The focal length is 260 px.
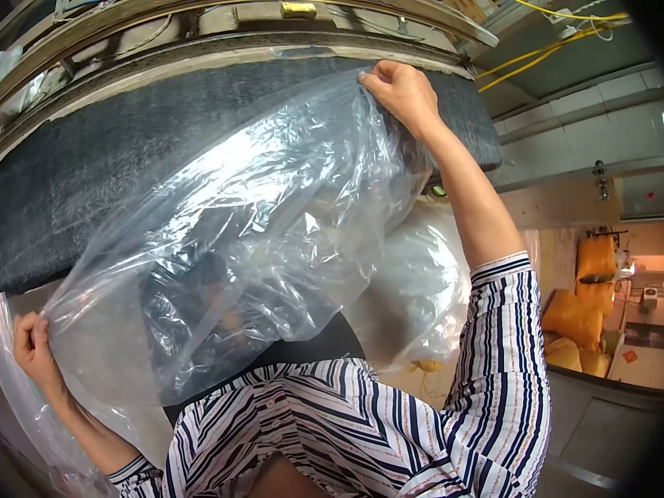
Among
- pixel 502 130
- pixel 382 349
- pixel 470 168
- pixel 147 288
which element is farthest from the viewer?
pixel 502 130

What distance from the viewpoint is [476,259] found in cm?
28.5

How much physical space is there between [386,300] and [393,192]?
0.595 m

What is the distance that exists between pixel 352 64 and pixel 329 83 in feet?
0.193

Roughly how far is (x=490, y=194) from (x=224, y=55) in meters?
0.375

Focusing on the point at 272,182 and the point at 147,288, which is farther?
the point at 147,288

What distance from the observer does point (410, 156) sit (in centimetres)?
32.9

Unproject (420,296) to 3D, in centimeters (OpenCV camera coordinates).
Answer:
(29.2, 15.6, 79.1)

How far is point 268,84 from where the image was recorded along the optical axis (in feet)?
0.870

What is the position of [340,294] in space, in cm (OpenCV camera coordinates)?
(1.4, 7.3, 40.4)

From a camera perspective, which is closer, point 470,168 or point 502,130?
point 470,168

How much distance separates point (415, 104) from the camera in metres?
0.258

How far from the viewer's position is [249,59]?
25.3 cm

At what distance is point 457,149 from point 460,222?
9.1 cm

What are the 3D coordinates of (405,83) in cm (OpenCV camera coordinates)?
(9.5, -20.2, 25.8)

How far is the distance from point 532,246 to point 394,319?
2.852 meters

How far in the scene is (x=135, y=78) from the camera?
19.8 centimetres

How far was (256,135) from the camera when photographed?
25.9 centimetres

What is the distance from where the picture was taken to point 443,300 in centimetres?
75.4

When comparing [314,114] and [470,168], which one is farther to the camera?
[314,114]

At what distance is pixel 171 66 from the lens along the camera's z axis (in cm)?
21.8

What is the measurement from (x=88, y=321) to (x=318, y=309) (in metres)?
0.566

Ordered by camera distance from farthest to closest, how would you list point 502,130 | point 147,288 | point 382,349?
point 502,130 > point 382,349 > point 147,288
